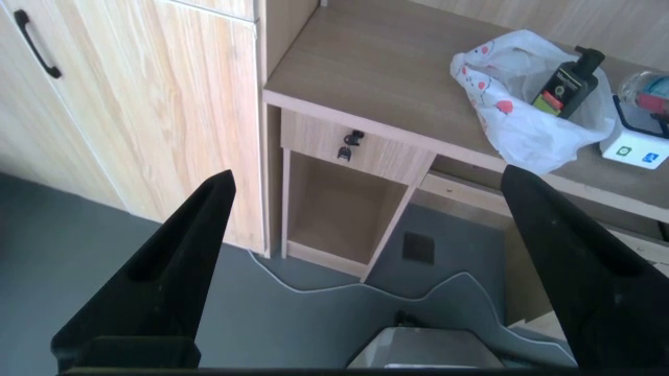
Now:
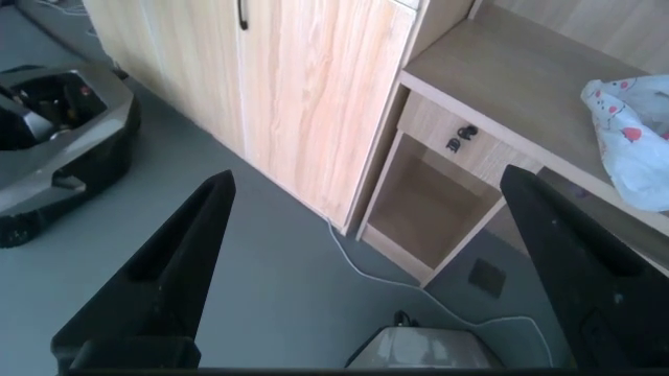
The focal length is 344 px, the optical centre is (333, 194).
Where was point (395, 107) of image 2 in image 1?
[271, 127]
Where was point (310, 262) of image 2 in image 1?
[241, 301]
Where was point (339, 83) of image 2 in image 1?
[199, 115]
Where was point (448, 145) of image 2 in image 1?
[340, 155]
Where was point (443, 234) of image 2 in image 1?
[366, 224]
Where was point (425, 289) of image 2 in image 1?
[366, 283]
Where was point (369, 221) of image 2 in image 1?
[289, 239]
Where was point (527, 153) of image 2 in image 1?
[417, 144]
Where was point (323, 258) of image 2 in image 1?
[254, 291]
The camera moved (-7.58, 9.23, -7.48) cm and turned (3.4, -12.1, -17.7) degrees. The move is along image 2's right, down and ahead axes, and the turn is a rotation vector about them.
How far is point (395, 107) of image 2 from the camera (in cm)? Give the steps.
Same point in image 1: (271, 127)
Lens distortion: small
Without the rotation = (271, 127) rotated by (-3.4, 12.1, 17.7) degrees = (363, 144)
Disparity in y = 144 - 107 = 37 px
Pixels from centre = 144 - 194 = -50 px
Depth = (focal length × move down - pixels from centre × move ahead) / disparity = (344 × 9.23 - (-50) × (-7.48)) / 37 = (3175.12 - 374) / 37 = 2801.12 / 37 = 75.7 cm
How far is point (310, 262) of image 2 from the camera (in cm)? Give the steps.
Same point in image 1: (241, 301)
Lens distortion: small
Without the rotation = (241, 301) rotated by (-3.4, 12.1, 17.7) degrees = (284, 297)
Disparity in y = 297 - 262 = 35 px
Pixels from centre = 297 - 194 = 103 px
Depth = (focal length × move down - pixels from centre × move ahead) / disparity = (344 × 9.23 - 103 × (-7.48)) / 35 = (3175.12 - (-770.44)) / 35 = 3945.56 / 35 = 112.7 cm
